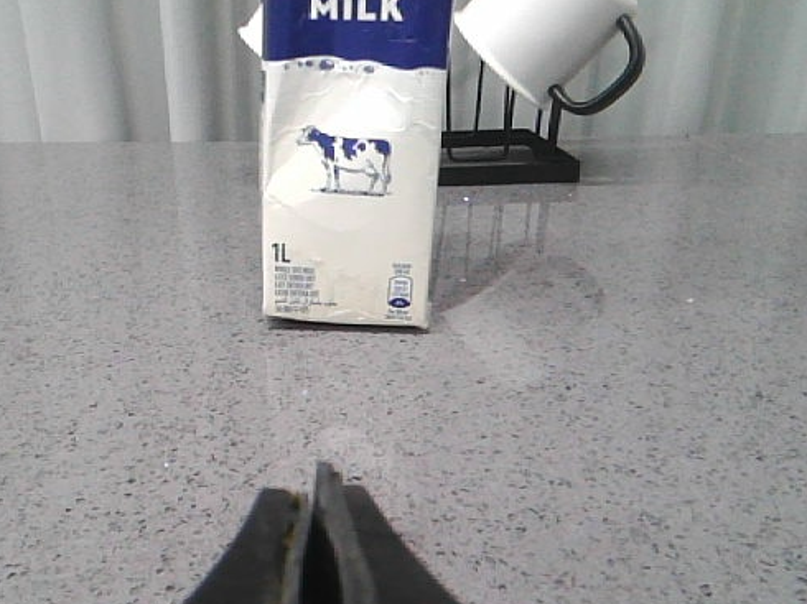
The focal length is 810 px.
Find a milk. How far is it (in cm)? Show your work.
Position in the image: (353, 61)
Opposite edges: (260, 157), (437, 161)
Apparent span = √((437 − 260)² + (161 − 157)²) = 177 px
Real span ≈ 7.2 cm
Distance = focal length × real span ÷ apparent span = 810 × 7.2 ÷ 177 = 32.9 cm
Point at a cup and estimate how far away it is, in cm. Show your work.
Position in the image: (536, 40)
Opposite edges: (480, 55), (643, 55)
Apparent span = 643 − 480 = 163 px
Real span ≈ 10.1 cm
Distance = focal length × real span ÷ apparent span = 810 × 10.1 ÷ 163 = 50.2 cm
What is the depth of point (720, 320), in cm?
36.6
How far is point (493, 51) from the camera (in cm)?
52.6
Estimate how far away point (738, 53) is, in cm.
73.3
